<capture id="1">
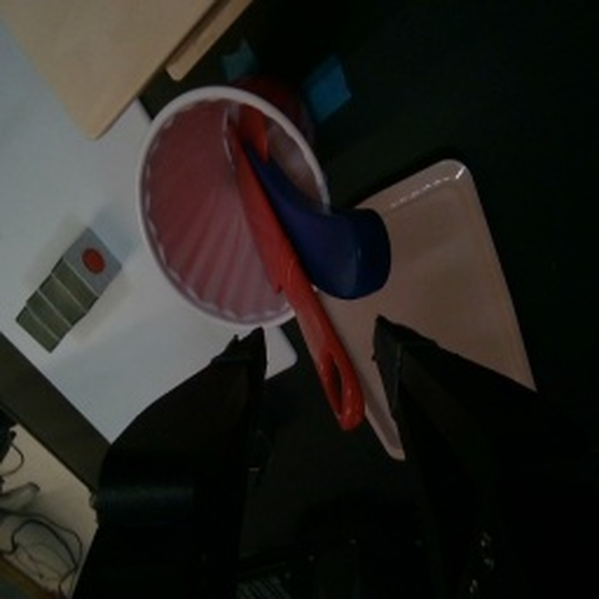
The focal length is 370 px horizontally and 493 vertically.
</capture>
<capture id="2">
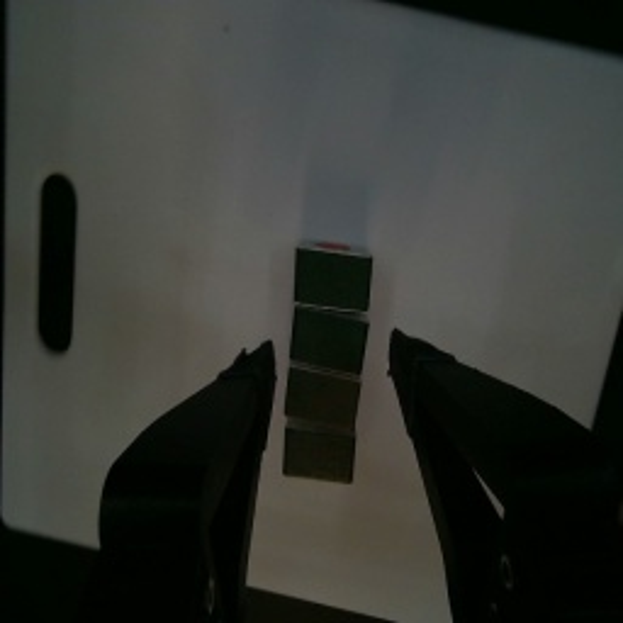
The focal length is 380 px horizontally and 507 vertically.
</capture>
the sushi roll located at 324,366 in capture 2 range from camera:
17.8 cm.
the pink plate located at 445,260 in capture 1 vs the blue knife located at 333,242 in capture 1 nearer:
The blue knife.
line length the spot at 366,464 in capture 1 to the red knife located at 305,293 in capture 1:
28.6 cm.
